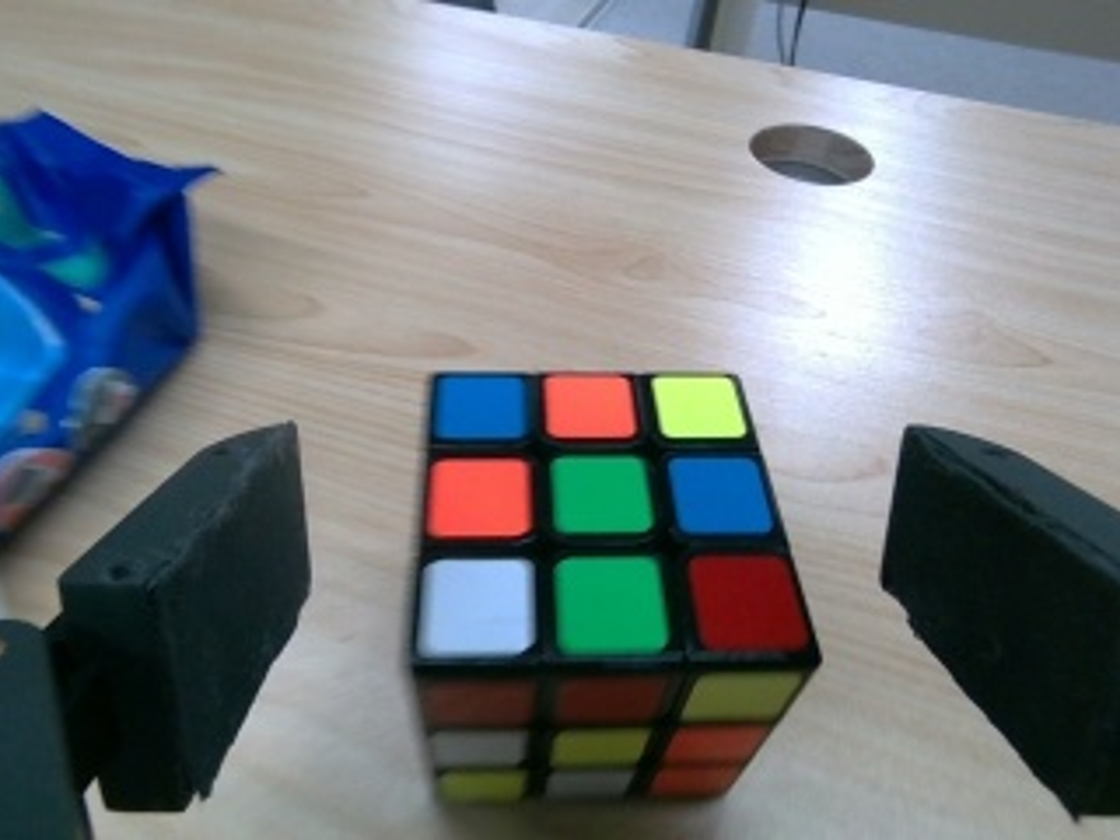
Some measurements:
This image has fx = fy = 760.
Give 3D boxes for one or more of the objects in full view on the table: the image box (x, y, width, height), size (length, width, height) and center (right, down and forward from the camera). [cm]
1. rubik's cube: [410, 374, 409, 428], [5.4, 5.3, 5.8], [0.5, 3.3, 13.6] cm

